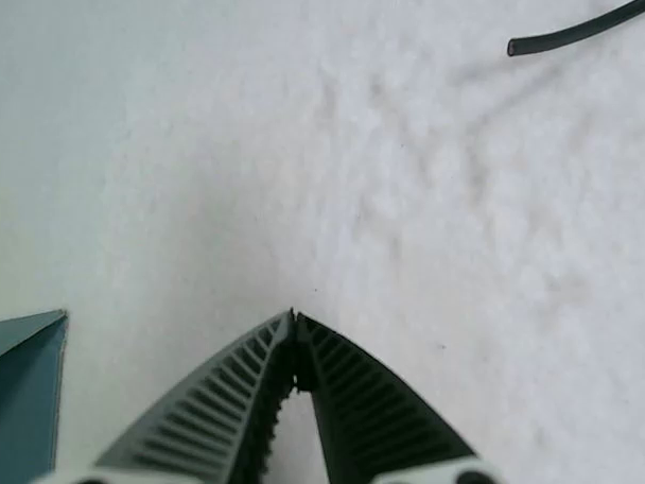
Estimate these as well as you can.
From where the picture was taken, the point at column 627, row 105 is about 6.1 inches away.
The 3D distance between the point at column 631, row 333 and the point at column 451, row 178 comes to 2.9 inches.
Of the pair the point at column 451, row 178 and the point at column 168, row 147, the one farther out is the point at column 168, row 147.
Out of the point at column 604, row 29 and the point at column 108, row 294, the one further from the camera is the point at column 108, row 294.
From the point at column 168, row 147 to the point at column 415, row 84 it is 4.6 inches.
In this photo, of the point at column 631, row 333 and the point at column 415, row 84, the one closer to the camera is the point at column 631, row 333.
From the point at column 604, row 29 to the point at column 108, row 294 it is 8.7 inches.
